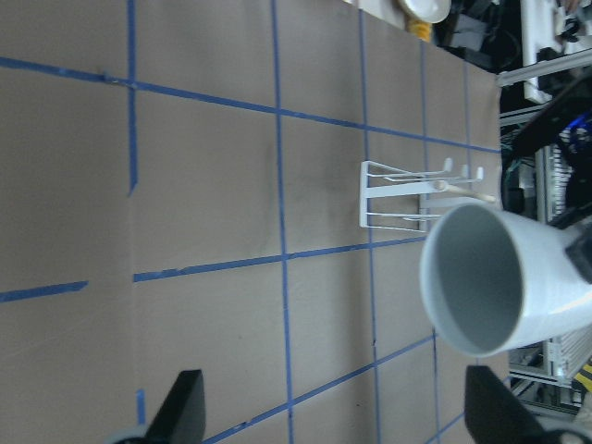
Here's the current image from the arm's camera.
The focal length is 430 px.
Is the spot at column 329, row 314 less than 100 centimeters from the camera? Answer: yes
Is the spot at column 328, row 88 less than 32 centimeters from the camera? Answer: no
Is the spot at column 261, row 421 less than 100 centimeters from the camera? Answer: yes
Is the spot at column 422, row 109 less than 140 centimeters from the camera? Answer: yes
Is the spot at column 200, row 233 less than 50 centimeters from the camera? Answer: no
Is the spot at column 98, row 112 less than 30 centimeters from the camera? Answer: no
